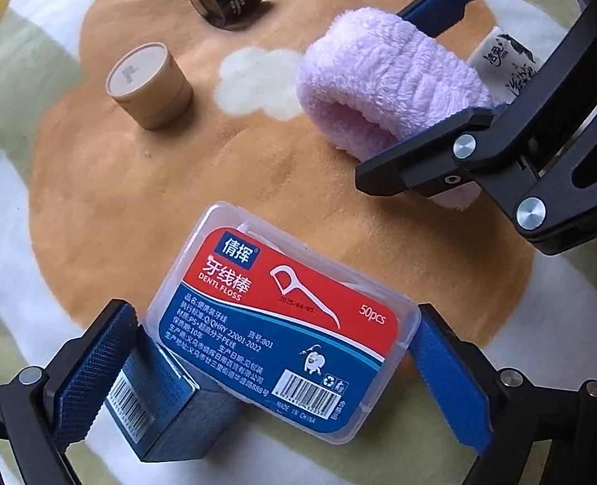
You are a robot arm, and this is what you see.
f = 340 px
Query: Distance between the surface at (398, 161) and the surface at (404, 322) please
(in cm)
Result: 5.0 cm
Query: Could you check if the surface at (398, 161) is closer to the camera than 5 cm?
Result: no
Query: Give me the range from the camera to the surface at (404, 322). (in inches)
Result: 4.1 in
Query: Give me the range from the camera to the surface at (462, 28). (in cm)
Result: 14.6 cm
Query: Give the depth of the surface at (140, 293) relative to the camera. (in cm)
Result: 13.5 cm
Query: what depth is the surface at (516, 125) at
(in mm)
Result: 70 mm
